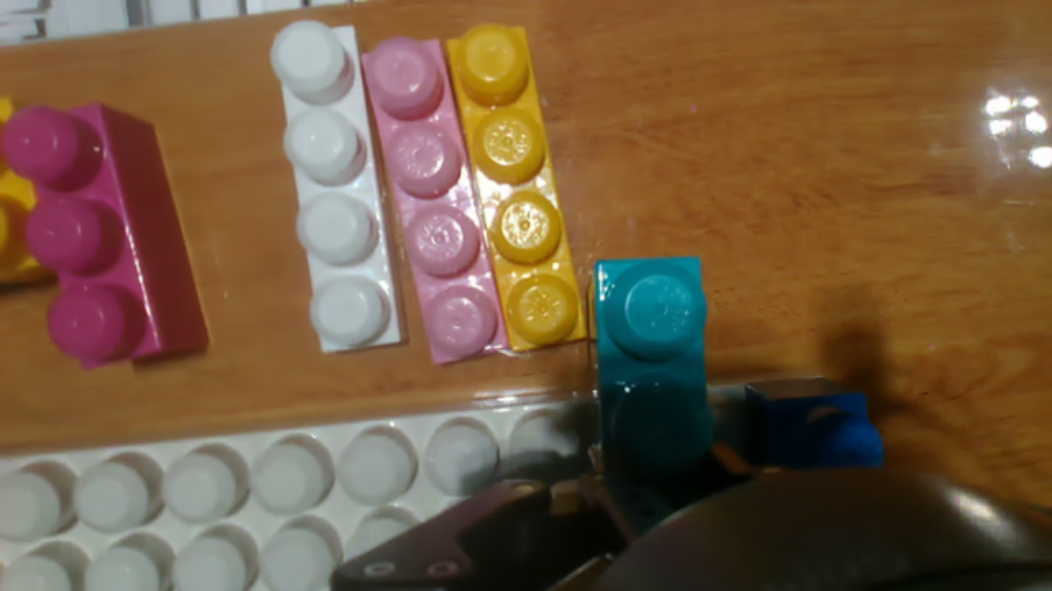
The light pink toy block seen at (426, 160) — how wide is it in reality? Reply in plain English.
3.0 cm or so.

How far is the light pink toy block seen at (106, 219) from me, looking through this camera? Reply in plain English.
26.0 cm from the camera.

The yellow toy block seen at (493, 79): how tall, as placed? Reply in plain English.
It's 3.7 cm tall.

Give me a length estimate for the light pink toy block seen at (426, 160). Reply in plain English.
Approximately 12.1 cm.

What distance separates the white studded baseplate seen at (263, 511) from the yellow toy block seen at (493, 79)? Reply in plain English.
~18.5 cm

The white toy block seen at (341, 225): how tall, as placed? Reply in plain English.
I'd say 3.8 cm.

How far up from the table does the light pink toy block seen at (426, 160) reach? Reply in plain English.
It stands 3.7 cm high.

